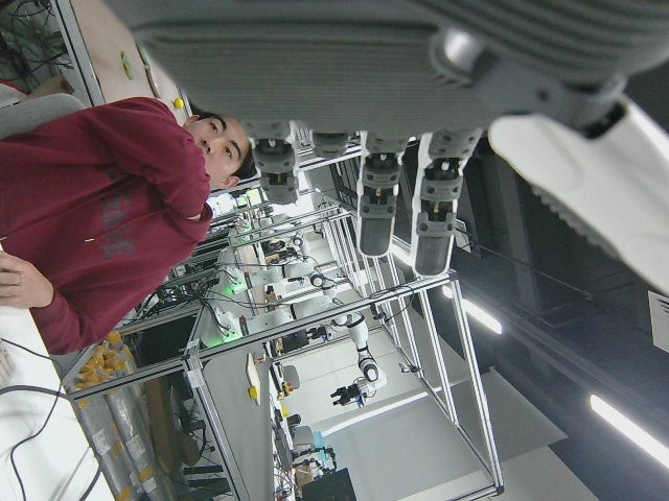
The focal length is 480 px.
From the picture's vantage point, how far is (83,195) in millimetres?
1148

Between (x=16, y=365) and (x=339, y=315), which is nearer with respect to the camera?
(x=16, y=365)

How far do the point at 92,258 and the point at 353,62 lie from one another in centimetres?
124.8

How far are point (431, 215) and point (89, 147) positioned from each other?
1161 mm

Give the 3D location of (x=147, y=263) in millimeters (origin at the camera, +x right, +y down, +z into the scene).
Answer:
(-493, 38, 1264)

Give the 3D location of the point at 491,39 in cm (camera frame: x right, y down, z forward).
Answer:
(2.1, -2.8, 6.5)

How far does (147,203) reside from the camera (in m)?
1.243

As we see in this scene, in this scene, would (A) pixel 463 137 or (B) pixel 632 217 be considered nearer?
(B) pixel 632 217

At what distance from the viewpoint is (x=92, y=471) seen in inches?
41.53

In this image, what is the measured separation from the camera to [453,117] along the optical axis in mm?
86

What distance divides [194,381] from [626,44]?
2.327 m

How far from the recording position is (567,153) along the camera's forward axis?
0.247 ft

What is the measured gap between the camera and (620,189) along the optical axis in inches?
2.89

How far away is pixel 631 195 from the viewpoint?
0.239 ft

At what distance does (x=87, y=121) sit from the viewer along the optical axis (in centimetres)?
115.9

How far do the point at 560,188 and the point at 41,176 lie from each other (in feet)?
4.120

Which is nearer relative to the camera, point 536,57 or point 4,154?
point 536,57

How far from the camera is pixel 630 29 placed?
0.061 metres

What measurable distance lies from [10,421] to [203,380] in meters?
1.424

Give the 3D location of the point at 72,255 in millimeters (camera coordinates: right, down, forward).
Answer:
(-628, 14, 1150)

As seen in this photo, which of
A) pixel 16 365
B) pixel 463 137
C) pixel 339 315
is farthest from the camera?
pixel 339 315

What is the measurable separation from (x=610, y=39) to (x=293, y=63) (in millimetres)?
45

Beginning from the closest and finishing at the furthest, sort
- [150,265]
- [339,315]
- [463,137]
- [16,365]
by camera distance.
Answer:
1. [463,137]
2. [16,365]
3. [150,265]
4. [339,315]
